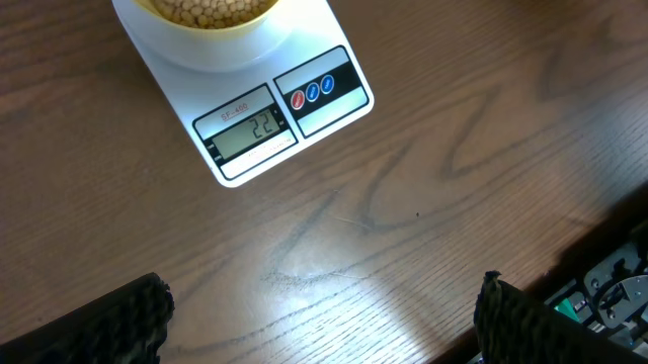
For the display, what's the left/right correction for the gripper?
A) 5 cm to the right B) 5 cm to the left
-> B) 5 cm to the left
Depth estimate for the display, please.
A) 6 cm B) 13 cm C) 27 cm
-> C) 27 cm
